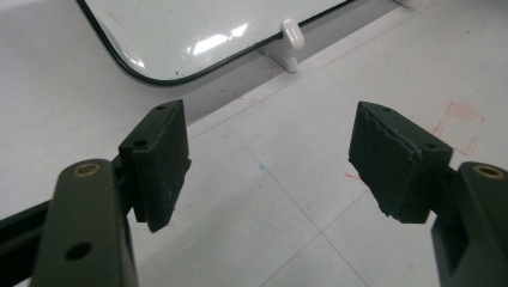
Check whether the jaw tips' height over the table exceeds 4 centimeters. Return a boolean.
True.

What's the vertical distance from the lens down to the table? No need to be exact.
About 14 centimeters.

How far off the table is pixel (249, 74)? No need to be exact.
About 0 centimeters.

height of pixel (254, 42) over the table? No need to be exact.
About 3 centimeters.

